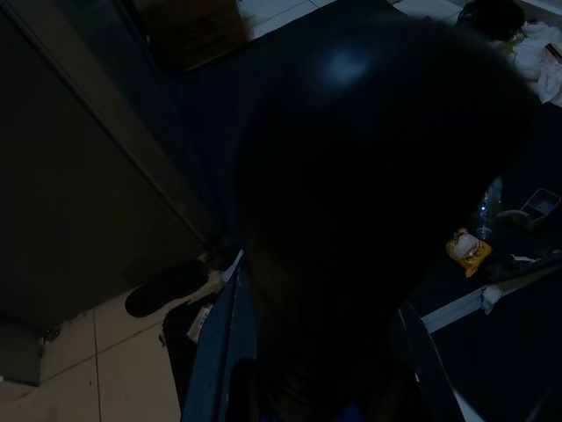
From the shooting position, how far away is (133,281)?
88.6 centimetres

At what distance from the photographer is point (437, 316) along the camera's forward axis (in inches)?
26.71

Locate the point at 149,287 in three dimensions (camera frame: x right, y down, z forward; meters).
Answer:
(-0.331, 0.190, 0.891)

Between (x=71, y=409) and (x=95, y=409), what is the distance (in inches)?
2.49

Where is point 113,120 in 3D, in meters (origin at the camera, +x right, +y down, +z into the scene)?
(-0.272, -0.145, 0.573)

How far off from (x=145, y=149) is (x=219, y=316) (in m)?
0.620

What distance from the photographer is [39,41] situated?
1.517ft

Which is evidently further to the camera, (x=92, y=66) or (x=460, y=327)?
(x=460, y=327)

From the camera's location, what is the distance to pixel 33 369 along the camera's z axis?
2.829 ft

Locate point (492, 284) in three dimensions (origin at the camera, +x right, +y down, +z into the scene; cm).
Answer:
(40.1, 14.0, 67.5)

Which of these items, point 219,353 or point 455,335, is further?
point 455,335

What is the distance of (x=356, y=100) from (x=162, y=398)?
2.837 feet

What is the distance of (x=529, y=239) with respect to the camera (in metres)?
0.711

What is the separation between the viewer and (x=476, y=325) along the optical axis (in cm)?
65.1

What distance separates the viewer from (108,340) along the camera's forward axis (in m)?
0.864

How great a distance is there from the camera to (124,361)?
0.823 meters

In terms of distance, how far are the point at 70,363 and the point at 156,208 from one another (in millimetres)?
468

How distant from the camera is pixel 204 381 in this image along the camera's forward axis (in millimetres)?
61

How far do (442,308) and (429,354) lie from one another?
689mm

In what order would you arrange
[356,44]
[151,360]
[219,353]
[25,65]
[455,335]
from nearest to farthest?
[356,44], [219,353], [25,65], [455,335], [151,360]

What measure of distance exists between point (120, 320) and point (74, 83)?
59.7cm

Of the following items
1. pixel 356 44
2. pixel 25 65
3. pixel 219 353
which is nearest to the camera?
pixel 356 44

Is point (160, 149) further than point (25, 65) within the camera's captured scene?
Yes
